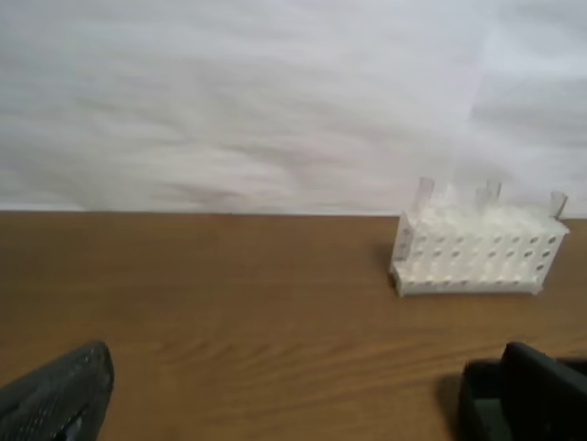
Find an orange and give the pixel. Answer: The camera can't see the orange from here.
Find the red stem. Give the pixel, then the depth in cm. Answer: I don't see any red stem in this image.
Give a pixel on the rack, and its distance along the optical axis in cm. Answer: (478, 250), 43.9 cm
